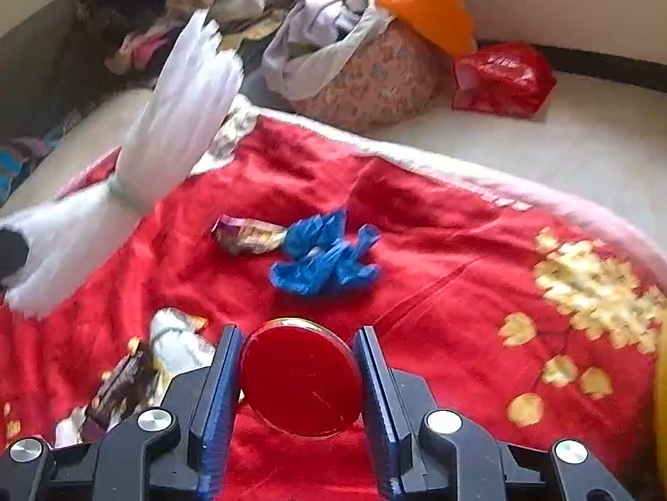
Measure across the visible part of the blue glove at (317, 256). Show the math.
Actual span ≈ 7.2 cm
Endpoints: (271, 267), (373, 244)
Span in the image = √((373 − 271)² + (267 − 244)²) = 105 px
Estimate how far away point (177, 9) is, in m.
1.469
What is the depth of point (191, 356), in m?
0.249
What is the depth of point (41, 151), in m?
1.437
